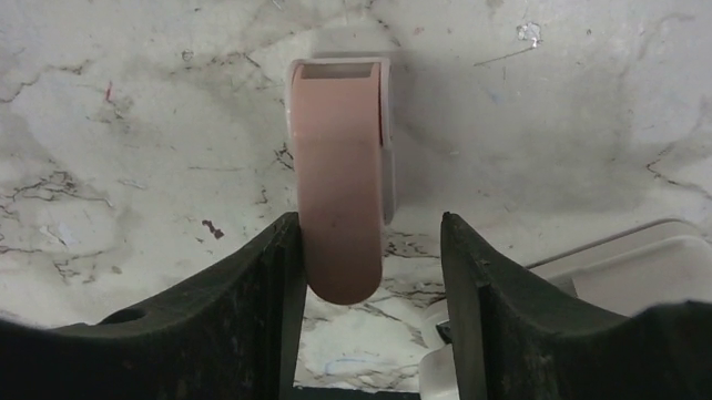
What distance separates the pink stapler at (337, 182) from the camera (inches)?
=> 5.0 in
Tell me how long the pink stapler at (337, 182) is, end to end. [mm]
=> 71 mm
